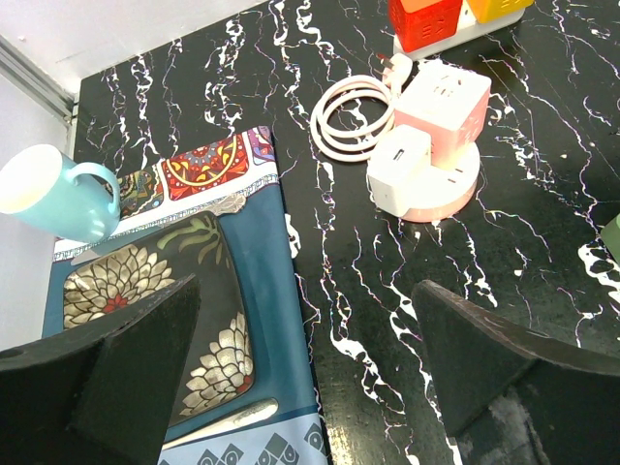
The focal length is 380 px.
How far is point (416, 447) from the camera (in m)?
0.29
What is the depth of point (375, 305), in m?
0.34
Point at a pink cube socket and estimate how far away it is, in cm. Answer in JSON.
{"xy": [444, 102], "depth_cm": 30.3}
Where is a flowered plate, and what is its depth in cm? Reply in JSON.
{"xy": [218, 372], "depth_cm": 33.7}
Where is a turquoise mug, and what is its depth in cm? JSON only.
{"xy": [52, 193], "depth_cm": 36.8}
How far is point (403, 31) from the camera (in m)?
0.39
